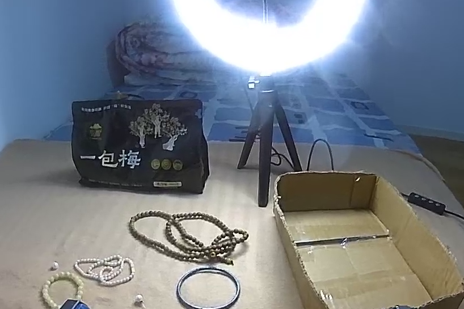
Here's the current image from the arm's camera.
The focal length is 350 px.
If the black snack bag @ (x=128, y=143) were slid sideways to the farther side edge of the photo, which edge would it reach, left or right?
right
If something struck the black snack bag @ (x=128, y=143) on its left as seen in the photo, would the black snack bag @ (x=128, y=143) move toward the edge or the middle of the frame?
the middle
